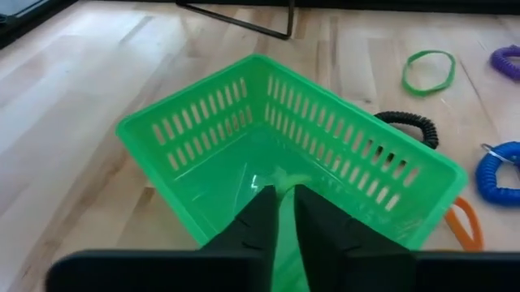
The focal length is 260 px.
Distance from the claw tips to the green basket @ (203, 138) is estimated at 9.8 cm.
